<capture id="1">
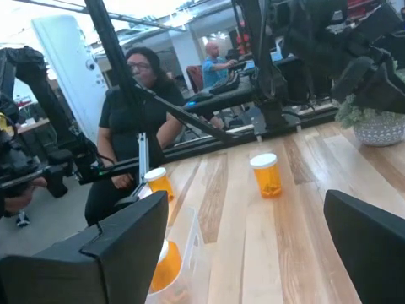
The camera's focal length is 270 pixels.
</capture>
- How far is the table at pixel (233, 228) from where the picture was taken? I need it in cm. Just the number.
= 41.4
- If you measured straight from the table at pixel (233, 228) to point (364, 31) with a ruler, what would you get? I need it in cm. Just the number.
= 32.8
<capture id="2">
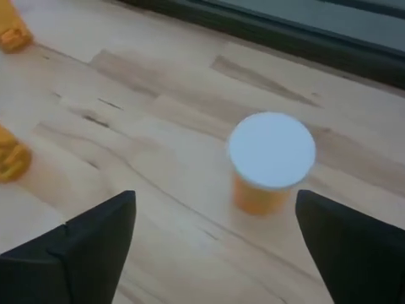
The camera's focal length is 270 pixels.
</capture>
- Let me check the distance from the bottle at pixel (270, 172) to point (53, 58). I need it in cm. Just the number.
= 26.6
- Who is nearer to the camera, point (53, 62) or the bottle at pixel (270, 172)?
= bottle at pixel (270, 172)
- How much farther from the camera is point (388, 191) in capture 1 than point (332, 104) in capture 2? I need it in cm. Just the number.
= 13.2
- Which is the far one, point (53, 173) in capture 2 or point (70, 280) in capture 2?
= point (53, 173) in capture 2
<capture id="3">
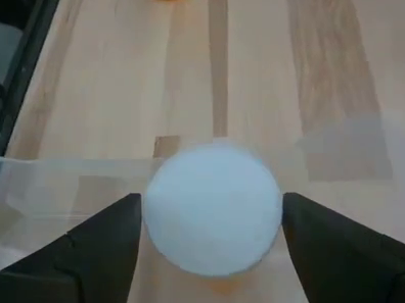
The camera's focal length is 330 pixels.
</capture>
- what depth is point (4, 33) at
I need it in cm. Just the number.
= 149.4
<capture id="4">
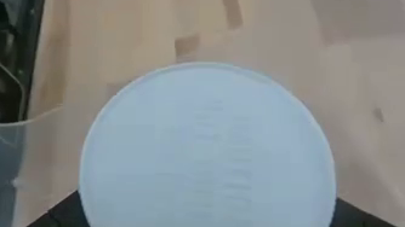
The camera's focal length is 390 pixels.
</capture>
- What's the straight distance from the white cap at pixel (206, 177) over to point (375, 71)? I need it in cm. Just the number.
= 18.6
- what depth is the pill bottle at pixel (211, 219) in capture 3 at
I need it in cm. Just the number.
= 10.5
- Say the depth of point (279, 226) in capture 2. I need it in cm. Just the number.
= 19.1
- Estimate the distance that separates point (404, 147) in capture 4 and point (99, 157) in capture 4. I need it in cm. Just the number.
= 17.5
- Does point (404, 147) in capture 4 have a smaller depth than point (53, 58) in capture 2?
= Yes.
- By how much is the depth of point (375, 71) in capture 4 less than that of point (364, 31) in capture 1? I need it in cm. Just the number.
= 12.2
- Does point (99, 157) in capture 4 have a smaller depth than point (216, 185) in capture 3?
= Yes.
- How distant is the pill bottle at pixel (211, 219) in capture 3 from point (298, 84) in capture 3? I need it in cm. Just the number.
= 14.2
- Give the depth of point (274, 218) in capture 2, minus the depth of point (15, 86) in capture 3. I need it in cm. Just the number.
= -3.7
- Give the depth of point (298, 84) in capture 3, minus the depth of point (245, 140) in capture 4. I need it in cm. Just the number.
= 14.9
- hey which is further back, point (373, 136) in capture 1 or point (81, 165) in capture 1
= point (81, 165) in capture 1
